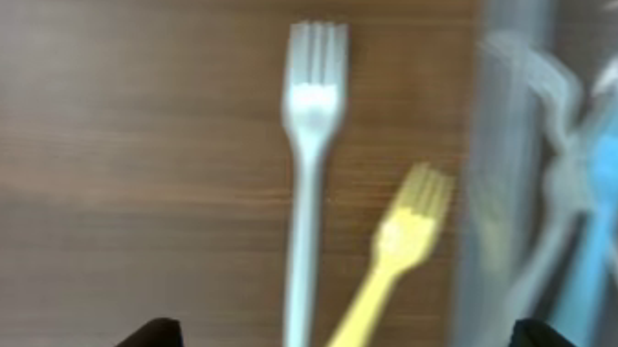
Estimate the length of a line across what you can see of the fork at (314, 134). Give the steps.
Actual span ≈ 13.4 cm
Edge pixels: (314, 22), (314, 291)
Span in pixels = 291 − 22 = 269 px
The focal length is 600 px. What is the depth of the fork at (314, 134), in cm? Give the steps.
Distance = focal length × actual span / span in pixels = 600 × 13.4 / 269 = 29.9 cm
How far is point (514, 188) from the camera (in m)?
0.304
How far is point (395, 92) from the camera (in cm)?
29.8
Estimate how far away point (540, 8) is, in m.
0.299
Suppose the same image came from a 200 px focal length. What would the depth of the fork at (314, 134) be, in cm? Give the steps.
Distance = focal length × actual span / span in pixels = 200 × 13.4 / 269 = 10.0 cm
